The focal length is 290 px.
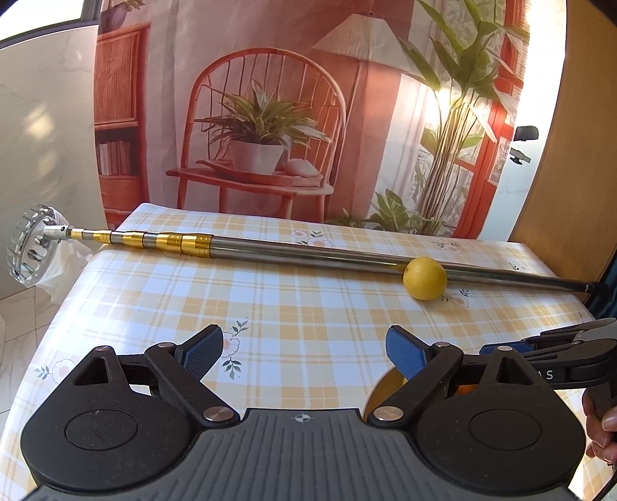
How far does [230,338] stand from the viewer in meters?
0.270

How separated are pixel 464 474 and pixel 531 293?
539 mm

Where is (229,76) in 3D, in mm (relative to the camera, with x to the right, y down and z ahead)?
(-180, -447, 581)

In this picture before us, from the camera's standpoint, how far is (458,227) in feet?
2.585

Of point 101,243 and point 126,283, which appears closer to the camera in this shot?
point 126,283

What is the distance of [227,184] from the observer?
0.751 meters

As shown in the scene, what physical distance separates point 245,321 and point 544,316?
1.567ft

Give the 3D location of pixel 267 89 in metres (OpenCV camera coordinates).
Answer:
(-0.087, -0.411, 0.606)

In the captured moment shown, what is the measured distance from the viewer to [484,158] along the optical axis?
26.48 inches

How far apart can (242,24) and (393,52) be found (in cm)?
36.8

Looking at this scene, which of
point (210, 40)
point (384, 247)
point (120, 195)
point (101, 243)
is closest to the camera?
point (101, 243)

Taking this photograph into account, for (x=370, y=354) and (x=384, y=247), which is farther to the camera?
(x=384, y=247)

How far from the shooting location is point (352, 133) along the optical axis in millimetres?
673

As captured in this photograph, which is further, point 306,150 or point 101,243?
point 306,150

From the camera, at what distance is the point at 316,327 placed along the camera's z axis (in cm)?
30.0

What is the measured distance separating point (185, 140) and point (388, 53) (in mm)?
563

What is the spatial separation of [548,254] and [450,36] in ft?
2.047

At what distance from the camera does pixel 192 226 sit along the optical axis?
17.14 inches

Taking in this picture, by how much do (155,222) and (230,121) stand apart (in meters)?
0.368

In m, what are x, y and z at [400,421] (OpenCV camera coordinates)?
(0.022, 0.037, 0.057)

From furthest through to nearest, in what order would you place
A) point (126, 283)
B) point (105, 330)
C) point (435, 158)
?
point (435, 158) → point (126, 283) → point (105, 330)

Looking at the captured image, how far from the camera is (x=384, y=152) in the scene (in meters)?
0.698

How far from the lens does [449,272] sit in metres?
0.390
